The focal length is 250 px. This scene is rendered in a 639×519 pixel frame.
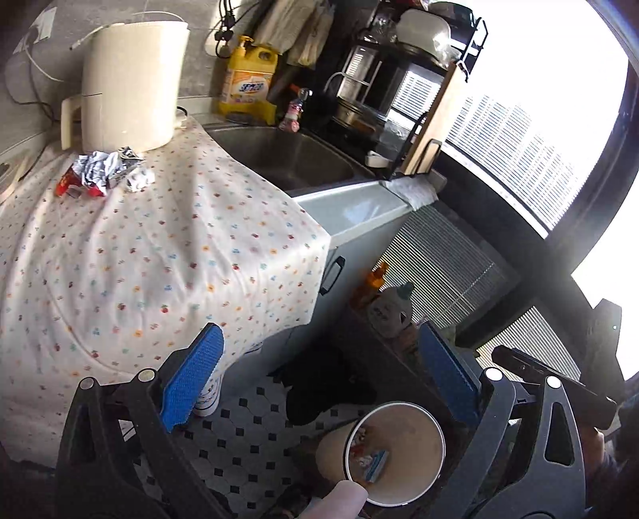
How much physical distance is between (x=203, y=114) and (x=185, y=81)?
0.122 meters

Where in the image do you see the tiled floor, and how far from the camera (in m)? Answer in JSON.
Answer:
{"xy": [248, 431], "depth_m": 0.812}

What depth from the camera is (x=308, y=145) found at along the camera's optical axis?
0.633m

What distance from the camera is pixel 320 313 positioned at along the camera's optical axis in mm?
733

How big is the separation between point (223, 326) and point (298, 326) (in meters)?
0.419

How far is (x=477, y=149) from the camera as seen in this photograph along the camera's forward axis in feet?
1.946

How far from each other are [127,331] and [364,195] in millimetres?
451

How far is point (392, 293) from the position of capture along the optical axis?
84.8cm

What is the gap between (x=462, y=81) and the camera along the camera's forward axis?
15.57 inches

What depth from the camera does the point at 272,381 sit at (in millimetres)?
1014

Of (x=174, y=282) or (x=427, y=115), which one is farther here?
(x=427, y=115)

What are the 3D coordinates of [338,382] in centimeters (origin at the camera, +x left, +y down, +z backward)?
(-9.8, 62.7, -110.1)

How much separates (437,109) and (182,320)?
577 millimetres

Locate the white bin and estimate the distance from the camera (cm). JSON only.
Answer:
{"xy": [433, 431], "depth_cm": 39.5}

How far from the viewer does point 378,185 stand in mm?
538

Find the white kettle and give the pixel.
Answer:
[132, 80]

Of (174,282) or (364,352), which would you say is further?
(364,352)

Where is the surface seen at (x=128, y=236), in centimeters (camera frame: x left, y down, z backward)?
(22.4, -2.2, -22.5)

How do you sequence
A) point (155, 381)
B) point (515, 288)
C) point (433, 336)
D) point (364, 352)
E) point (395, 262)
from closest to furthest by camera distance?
point (155, 381), point (433, 336), point (515, 288), point (395, 262), point (364, 352)

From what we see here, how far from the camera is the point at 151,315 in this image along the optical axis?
183 millimetres
